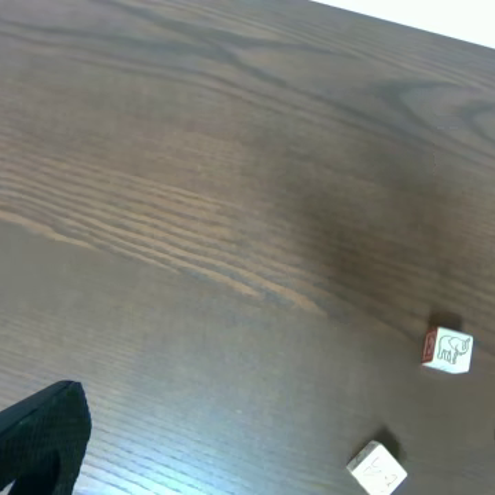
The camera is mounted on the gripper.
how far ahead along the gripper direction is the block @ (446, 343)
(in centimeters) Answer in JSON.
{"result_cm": 22.3}
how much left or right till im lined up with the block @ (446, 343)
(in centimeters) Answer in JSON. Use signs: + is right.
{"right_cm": 12.9}
